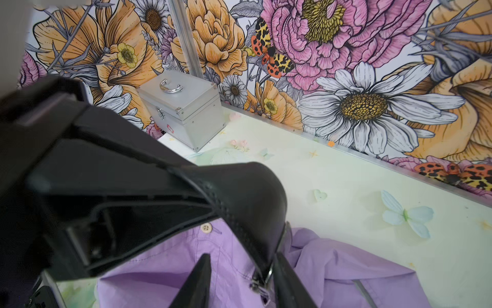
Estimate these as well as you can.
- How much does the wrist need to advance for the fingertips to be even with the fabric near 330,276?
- Along where the gripper points, the separation between its tips and the fabric near 330,276 is 13.8 centimeters.
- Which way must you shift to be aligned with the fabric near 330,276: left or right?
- To center on the fabric near 330,276, the arm must translate right.
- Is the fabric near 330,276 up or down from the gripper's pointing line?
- To aim directly at the fabric near 330,276, the end effector must shift, in its own frame, down.
